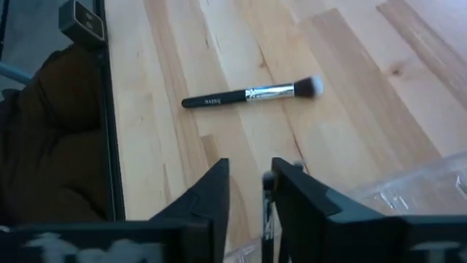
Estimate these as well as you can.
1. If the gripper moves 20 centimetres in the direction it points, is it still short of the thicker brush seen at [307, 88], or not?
No
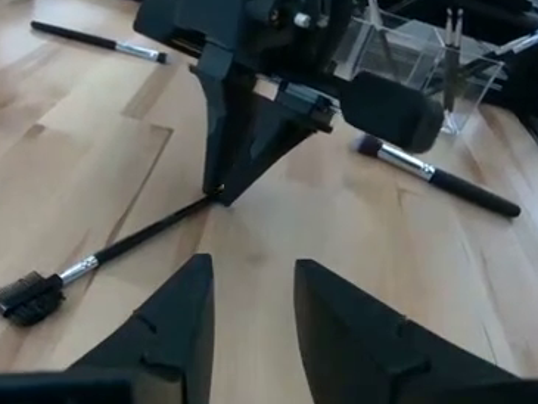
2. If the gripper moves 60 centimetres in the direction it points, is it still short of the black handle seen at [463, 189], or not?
No
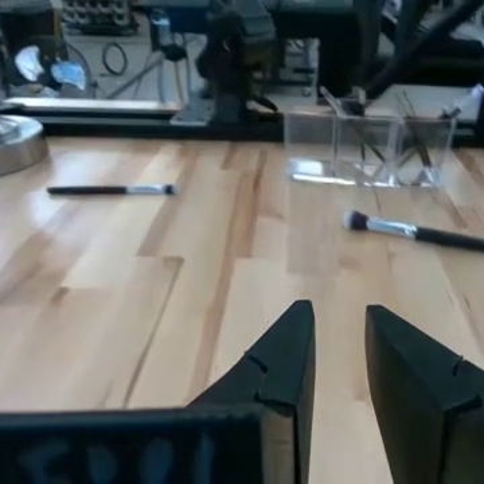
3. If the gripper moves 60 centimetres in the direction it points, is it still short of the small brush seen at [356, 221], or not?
No
